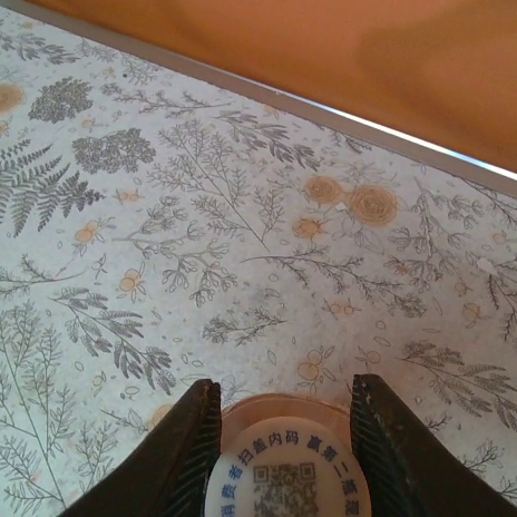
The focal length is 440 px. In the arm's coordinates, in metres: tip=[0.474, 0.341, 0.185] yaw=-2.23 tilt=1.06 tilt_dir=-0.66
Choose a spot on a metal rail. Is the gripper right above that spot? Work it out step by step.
Metal rail: at (448, 157)
Going straight down, the gripper lands at: (284, 398)
Error right in the picture ≈ 0.145 m
Error up in the picture ≈ 0.248 m
Picture right, in the arm's axes = (cos(yaw), sin(yaw)) = (cos(-2.23), sin(-2.23)) = (-0.612, -0.790)
Picture up, in the arm's axes = (-sin(yaw), cos(yaw)) = (0.790, -0.612)
Move = error right * picture right + error up * picture up = 0.145 * (-0.612, -0.790) + 0.248 * (0.790, -0.612) = (0.107, -0.266) m
New position = tip + move = (0.474, 0.341) + (0.107, -0.266) = (0.581, 0.075) m
Length of the move = sqrt(0.107^2 + (-0.266)^2) = 0.287 m
Lined up (within 0.02 m)? 0.287 >= 0.02, so no
